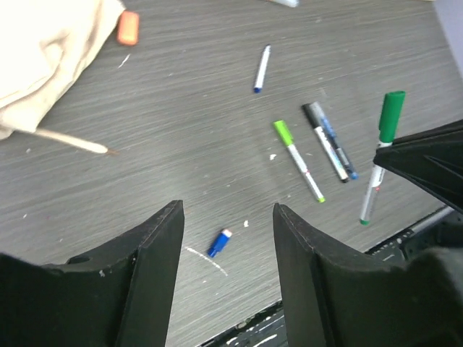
Prompt: Does the blue pen cap @ (224, 236) lie closer than 30 cm to the tips of the claw?
Response: Yes

Prompt: Side of the green cap @ (393, 103) with respect to the end effector: left or right?
Response: Right

Prompt: how much further does the gripper need to advance to be level with the green cap @ (393, 103)
Answer in centimetres.
Response: 9.1 cm

